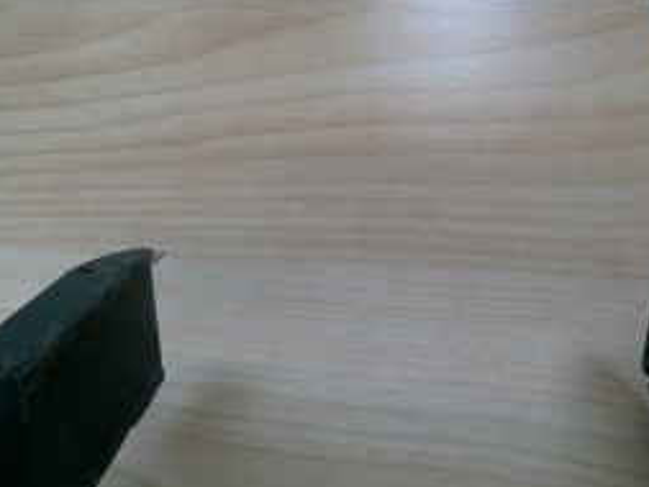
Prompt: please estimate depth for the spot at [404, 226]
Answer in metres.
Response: 0.124

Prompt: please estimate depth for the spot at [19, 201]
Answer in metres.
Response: 0.139

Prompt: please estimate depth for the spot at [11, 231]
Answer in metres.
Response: 0.134

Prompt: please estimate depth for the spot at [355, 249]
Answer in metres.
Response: 0.122

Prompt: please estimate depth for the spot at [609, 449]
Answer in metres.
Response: 0.096

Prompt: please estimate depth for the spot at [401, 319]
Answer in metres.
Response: 0.112

